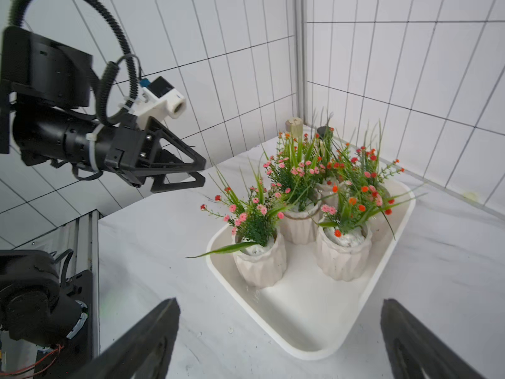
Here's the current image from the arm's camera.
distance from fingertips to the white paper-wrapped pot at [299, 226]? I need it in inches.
11.8 inches
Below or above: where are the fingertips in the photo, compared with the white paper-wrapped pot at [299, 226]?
below
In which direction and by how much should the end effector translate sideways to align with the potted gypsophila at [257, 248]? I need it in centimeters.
left by 3.7 centimeters
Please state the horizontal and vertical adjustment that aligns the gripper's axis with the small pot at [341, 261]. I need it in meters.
right by 0.095 meters, down by 0.153 meters
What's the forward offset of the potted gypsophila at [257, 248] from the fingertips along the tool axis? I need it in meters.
0.197 meters
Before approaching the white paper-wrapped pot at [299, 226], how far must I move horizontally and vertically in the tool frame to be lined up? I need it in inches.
right by 1.4 inches, down by 5.7 inches
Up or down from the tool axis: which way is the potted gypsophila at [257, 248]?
down
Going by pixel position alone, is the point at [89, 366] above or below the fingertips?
below
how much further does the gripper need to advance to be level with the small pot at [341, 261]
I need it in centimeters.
18.7 centimeters
